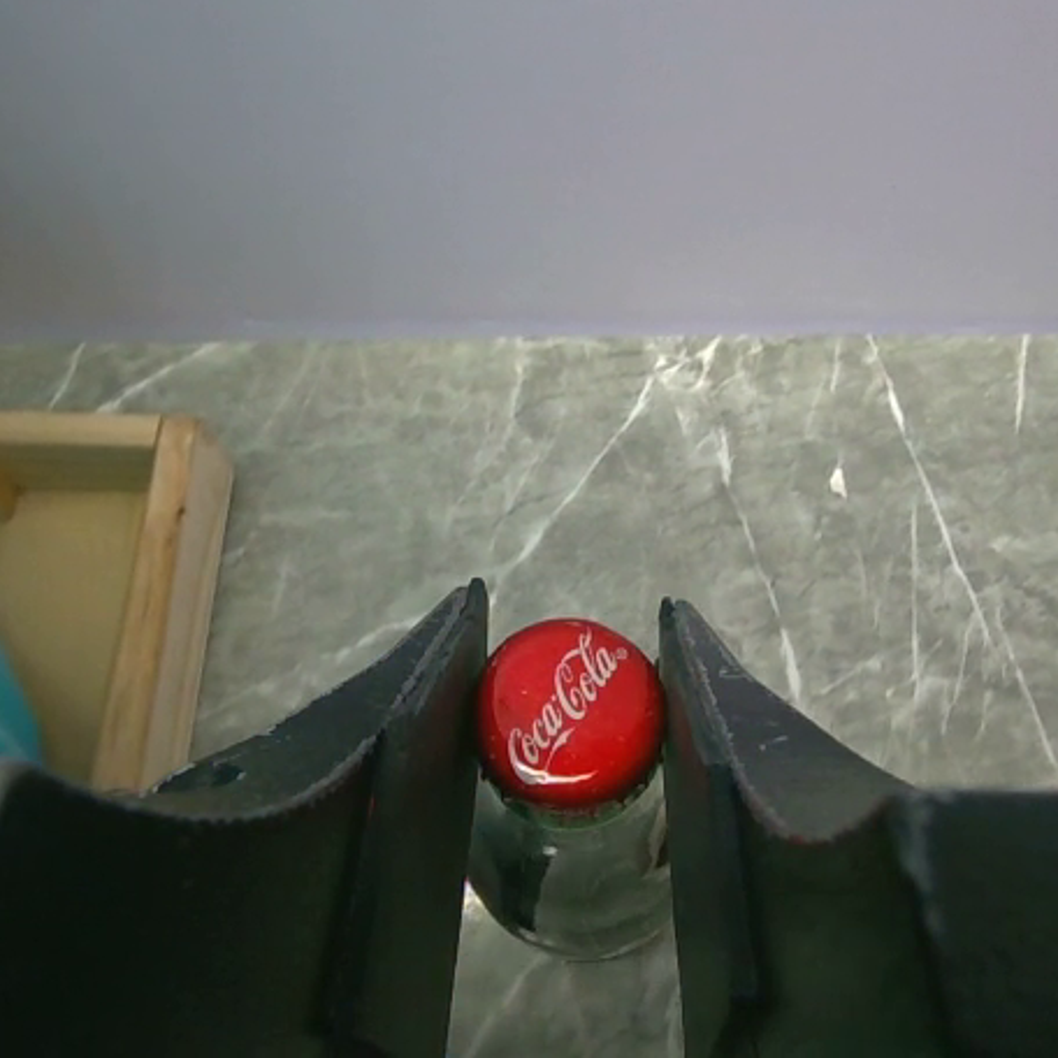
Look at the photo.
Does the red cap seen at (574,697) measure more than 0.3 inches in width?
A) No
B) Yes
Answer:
B)
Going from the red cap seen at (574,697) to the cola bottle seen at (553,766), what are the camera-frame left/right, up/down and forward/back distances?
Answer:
left 0.1 inches; down 0.3 inches; back 0.1 inches
